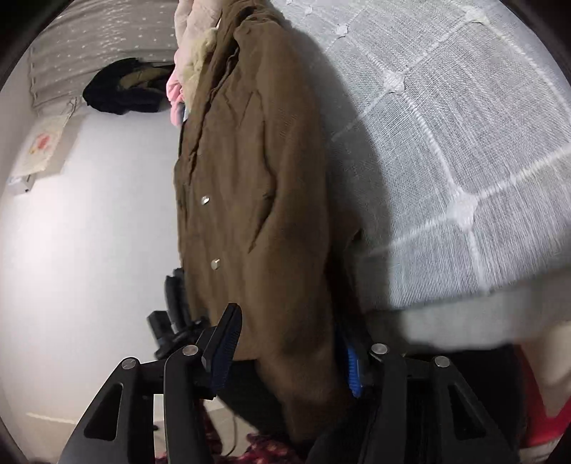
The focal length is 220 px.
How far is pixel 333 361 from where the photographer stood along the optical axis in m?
0.096

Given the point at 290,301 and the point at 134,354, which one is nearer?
the point at 290,301

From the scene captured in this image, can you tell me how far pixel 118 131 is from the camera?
1338 millimetres

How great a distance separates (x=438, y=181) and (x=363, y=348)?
7.7cm

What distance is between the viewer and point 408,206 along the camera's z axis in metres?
0.091

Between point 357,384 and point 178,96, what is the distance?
4.340 ft

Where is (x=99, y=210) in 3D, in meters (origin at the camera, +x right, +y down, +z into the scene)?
(-1.368, -0.266, 1.153)

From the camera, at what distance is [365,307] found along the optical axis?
120mm

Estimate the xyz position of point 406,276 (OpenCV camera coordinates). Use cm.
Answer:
(5.8, 1.5, 9.6)

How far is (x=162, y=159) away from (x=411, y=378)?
6.624 feet

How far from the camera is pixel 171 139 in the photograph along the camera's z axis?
1636 mm

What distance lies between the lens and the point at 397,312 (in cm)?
10.3

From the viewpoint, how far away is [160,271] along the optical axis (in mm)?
1343

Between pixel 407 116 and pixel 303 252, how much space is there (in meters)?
0.086

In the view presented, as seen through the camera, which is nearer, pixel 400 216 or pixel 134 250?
pixel 400 216

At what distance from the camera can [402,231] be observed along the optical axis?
9.6cm

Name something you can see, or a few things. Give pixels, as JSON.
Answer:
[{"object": "white wall", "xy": [89, 232]}]

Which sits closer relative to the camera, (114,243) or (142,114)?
(114,243)
